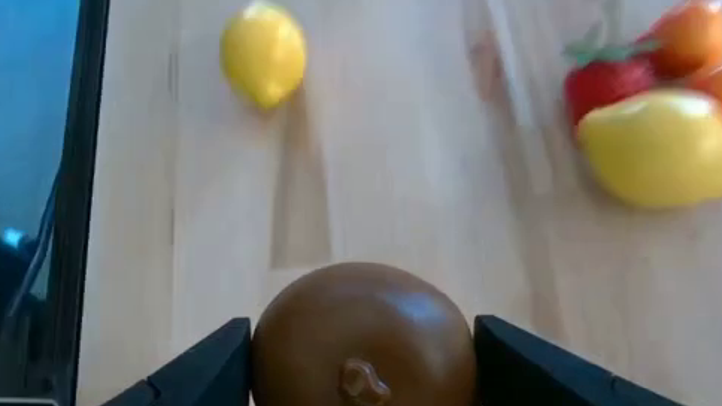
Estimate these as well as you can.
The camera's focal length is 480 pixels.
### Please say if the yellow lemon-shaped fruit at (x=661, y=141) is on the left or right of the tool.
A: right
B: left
A

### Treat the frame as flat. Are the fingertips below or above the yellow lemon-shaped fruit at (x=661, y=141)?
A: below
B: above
A

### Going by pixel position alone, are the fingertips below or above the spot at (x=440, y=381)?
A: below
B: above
B

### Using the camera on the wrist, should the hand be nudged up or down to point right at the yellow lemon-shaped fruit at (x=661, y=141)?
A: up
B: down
A

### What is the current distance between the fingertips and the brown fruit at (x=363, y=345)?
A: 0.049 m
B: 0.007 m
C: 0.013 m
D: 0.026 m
D

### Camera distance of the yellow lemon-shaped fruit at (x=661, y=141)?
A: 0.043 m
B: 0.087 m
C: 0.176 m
C

